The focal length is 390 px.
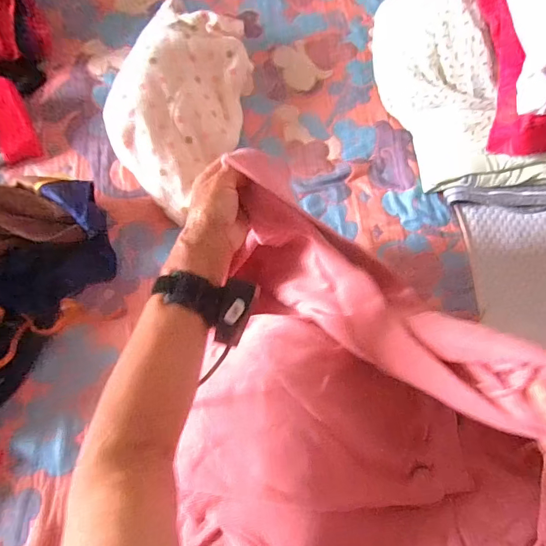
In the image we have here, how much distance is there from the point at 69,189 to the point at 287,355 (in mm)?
433

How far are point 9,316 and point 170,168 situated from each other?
32.6 centimetres

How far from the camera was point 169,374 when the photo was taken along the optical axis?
33.6 cm

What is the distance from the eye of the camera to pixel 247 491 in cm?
39.7

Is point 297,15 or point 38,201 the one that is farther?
point 297,15

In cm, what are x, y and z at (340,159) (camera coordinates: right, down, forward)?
(12.7, -20.1, 73.8)

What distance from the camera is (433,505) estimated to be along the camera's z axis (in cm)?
41.8

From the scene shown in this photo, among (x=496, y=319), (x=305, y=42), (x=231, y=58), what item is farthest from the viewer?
(x=305, y=42)

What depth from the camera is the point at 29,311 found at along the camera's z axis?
597 mm

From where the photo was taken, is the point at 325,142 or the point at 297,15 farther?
the point at 297,15

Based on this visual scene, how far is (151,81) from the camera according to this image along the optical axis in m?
0.673

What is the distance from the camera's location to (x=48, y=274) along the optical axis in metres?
0.620

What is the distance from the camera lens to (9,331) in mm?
576

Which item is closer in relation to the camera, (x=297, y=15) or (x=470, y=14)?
(x=470, y=14)

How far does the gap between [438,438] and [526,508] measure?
124mm

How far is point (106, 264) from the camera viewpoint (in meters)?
0.653

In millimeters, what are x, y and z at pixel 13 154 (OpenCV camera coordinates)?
(-453, -201, 742)

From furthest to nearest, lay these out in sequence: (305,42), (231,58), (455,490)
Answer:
(305,42) → (231,58) → (455,490)

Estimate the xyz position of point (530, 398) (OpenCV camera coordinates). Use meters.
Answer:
(0.225, 0.111, 0.317)

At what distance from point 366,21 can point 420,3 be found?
24.0cm

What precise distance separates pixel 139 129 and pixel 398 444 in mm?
604

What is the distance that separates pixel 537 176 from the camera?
62.8cm
